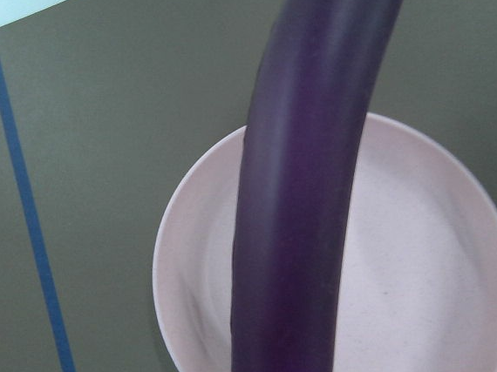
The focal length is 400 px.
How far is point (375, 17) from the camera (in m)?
0.119
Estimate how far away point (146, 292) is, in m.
0.275
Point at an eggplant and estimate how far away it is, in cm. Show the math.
Position in the image: (330, 33)
Opposite edges: (240, 183), (349, 203)
Size in pixels = √((349 - 240)² + (203 - 183)²) = 111 px
True size ≈ 3.5 cm
Depth = focal length · true size / size in pixels = 400 · 3.5 / 111 = 12.6 cm
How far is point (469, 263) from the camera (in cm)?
23.1
